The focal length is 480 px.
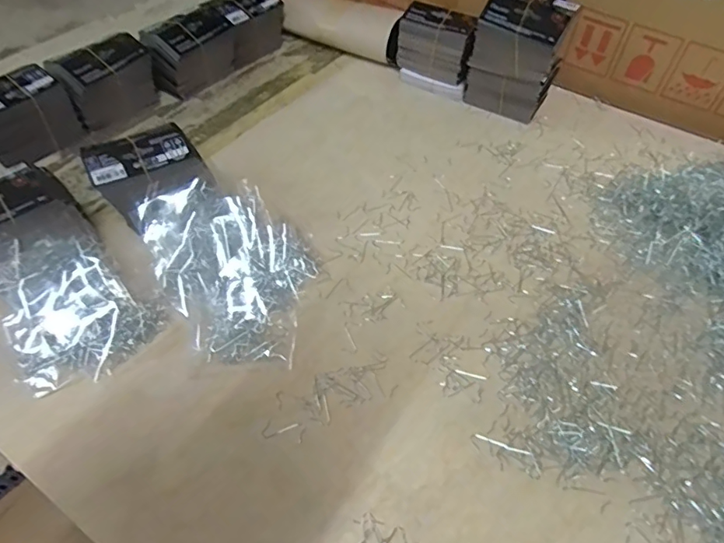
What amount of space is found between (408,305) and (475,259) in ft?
0.310

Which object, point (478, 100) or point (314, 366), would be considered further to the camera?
point (478, 100)

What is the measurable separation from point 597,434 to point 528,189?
30.3cm

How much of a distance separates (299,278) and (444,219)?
0.598 feet

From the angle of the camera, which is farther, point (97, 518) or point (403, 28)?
point (403, 28)

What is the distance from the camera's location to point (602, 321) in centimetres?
46.0

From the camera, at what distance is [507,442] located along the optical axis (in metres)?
0.383

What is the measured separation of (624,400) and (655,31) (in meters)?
0.494

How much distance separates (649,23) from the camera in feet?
2.052

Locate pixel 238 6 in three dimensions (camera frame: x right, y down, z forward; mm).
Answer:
(-170, -364, 697)

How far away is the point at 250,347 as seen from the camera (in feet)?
1.401

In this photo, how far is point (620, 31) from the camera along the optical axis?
65.2cm

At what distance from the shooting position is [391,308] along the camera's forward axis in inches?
18.41

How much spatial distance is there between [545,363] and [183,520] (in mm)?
325

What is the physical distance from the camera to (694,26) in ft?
1.976

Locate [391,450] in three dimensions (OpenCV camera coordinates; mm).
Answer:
(24, 143, 374)

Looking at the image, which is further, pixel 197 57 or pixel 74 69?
pixel 197 57

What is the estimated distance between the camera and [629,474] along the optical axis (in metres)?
0.369

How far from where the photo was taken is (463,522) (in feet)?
1.131

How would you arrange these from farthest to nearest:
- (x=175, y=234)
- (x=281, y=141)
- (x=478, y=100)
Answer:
(x=478, y=100) > (x=281, y=141) > (x=175, y=234)

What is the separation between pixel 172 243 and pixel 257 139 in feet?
0.686

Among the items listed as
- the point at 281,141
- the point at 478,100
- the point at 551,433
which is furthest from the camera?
the point at 478,100

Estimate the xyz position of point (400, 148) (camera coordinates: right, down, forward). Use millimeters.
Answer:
(50, -154, 621)
